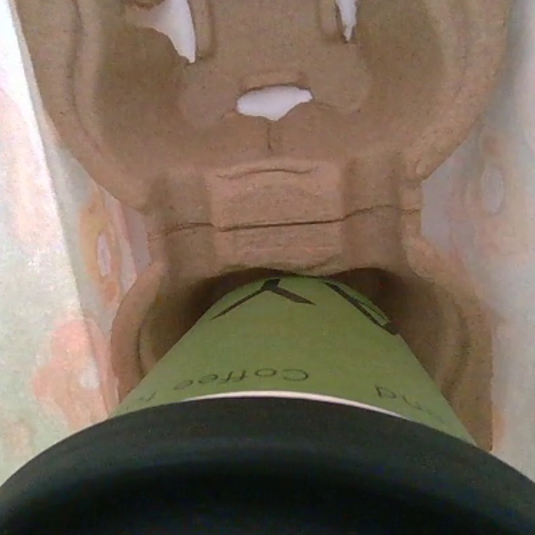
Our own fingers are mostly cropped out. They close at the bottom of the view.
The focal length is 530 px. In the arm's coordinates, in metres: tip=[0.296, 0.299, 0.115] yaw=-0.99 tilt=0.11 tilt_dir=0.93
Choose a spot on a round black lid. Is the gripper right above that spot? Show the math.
Round black lid: pixel (263, 516)
Where the gripper would land: (273, 316)
Gap right in the image ≈ 0.000 m
Gap up in the image ≈ 0.026 m, after correcting for the viewing angle (in raw pixels, the point is below the landing spot)
Image right, in the arm's axes = (cos(yaw), sin(yaw)) = (cos(-0.99), sin(-0.99)) = (0.549, -0.836)
Image up, in the arm's axes = (-sin(yaw), cos(yaw)) = (0.836, 0.549)
Move = gap right * image right + gap up * image up = 0.000 * (0.549, -0.836) + 0.026 * (0.836, 0.549) = (0.022, 0.014) m
Target = tip + move = (0.296, 0.299) + (0.022, 0.014) = (0.318, 0.313) m
Distance to move = sqrt(0.022^2 + 0.014^2) = 0.026 m
Lined up (within 0.02 m)? 0.026 >= 0.02, so no
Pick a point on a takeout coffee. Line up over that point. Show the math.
Takeout coffee: pixel (290, 350)
Where the gripper would land: (273, 316)
Gap right in the image ≈ 0.004 m
Gap up in the image ≈ 0.030 m, after correcting for the viewing angle (in raw pixels, the point is below the landing spot)
Image right, in the arm's axes = (cos(yaw), sin(yaw)) = (cos(-0.99), sin(-0.99)) = (0.549, -0.836)
Image up, in the arm's axes = (-sin(yaw), cos(yaw)) = (0.836, 0.549)
Move = gap right * image right + gap up * image up = 0.004 * (0.549, -0.836) + 0.030 * (0.836, 0.549) = (0.027, 0.013) m
Target = tip + move = (0.296, 0.299) + (0.027, 0.013) = (0.323, 0.312) m
Distance to move = sqrt(0.027^2 + 0.013^2) = 0.030 m
Lined up before moving (within 0.02 m)? 0.030 >= 0.02, so no
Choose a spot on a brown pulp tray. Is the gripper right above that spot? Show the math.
Brown pulp tray: pixel (263, 118)
Where the gripper would land: (273, 316)
Gap right in the image ≈ -0.003 m
Gap up in the image ≈ 0.067 m
Image right, in the arm's axes = (cos(yaw), sin(yaw)) = (cos(-0.99), sin(-0.99)) = (0.549, -0.836)
Image up, in the arm's axes = (-sin(yaw), cos(yaw)) = (0.836, 0.549)
Move = gap right * image right + gap up * image up = -0.003 * (0.549, -0.836) + 0.067 * (0.836, 0.549) = (0.054, 0.039) m
Target = tip + move = (0.296, 0.299) + (0.054, 0.039) = (0.350, 0.338) m
Distance to move = sqrt(0.054^2 + 0.039^2) = 0.067 m
Lined up (within 0.02 m)? 0.067 >= 0.02, so no
